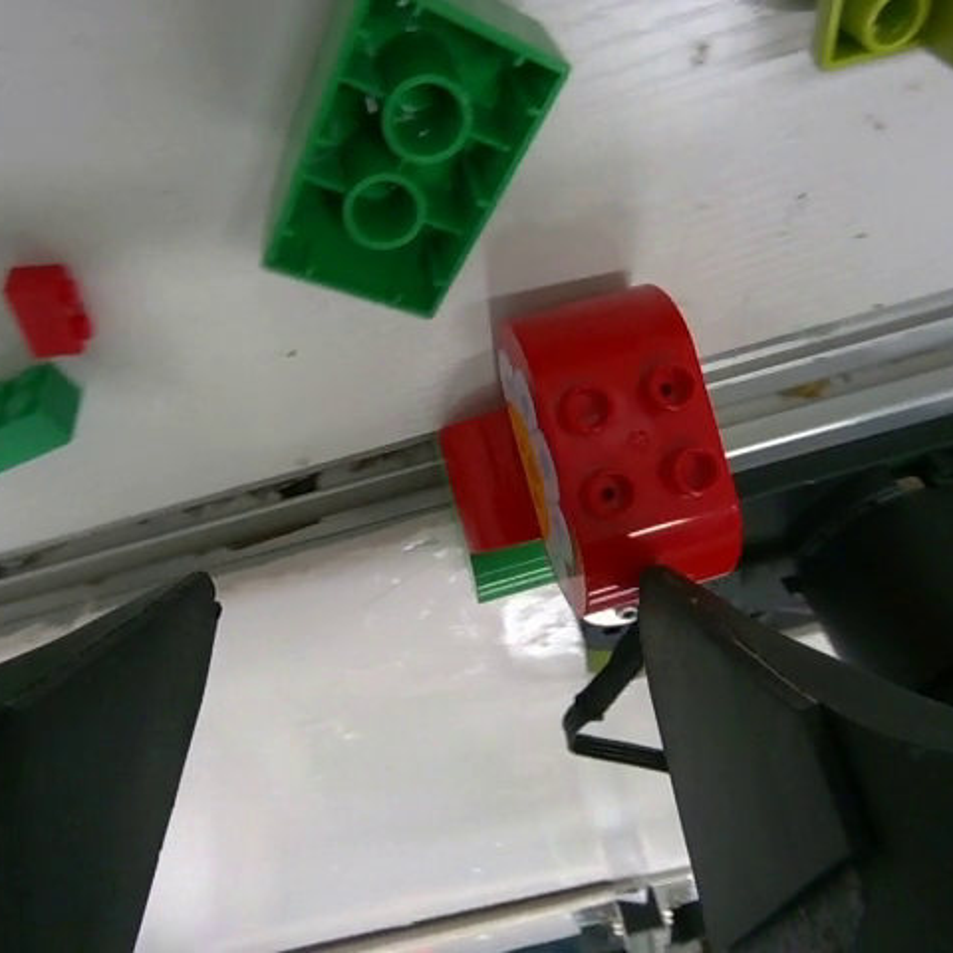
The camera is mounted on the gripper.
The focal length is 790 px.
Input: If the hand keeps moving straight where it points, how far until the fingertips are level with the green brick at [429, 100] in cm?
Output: 4
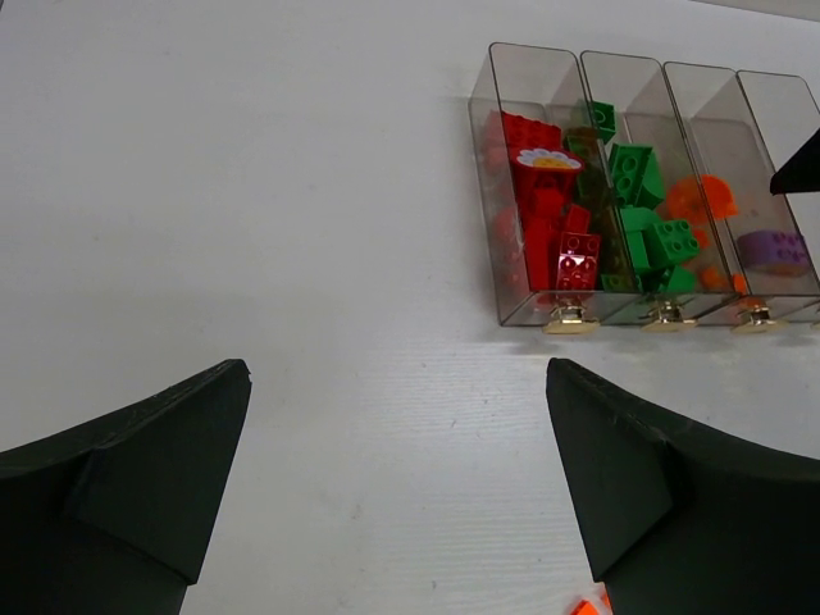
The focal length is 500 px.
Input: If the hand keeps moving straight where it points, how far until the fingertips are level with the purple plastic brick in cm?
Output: 23
